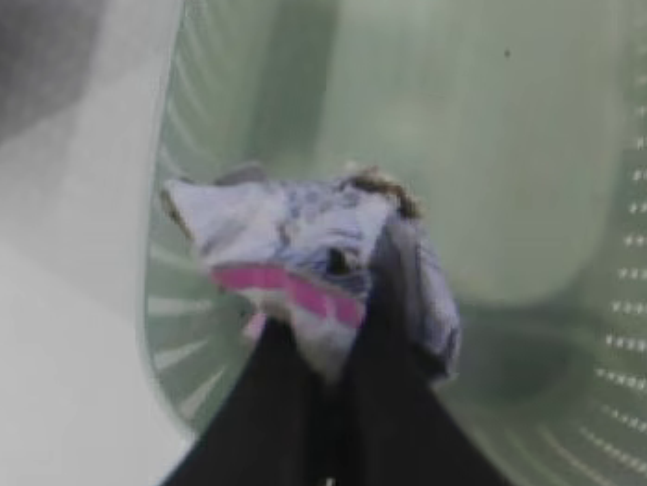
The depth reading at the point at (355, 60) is 29.7 centimetres.
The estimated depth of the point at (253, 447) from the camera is 8.7 centimetres.
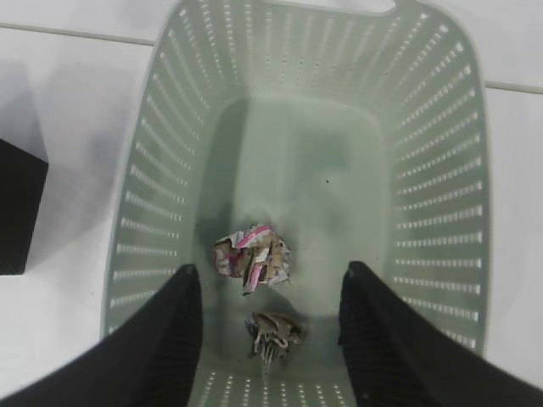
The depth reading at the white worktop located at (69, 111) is 27.1 centimetres.
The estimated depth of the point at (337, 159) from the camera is 27.0 centimetres.
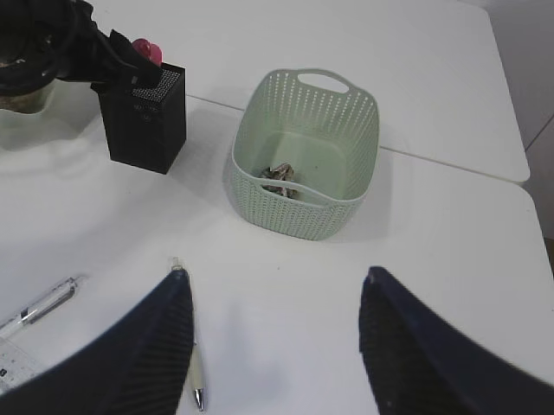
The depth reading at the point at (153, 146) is 49.1 centimetres.
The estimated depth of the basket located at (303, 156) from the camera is 57.7 centimetres.
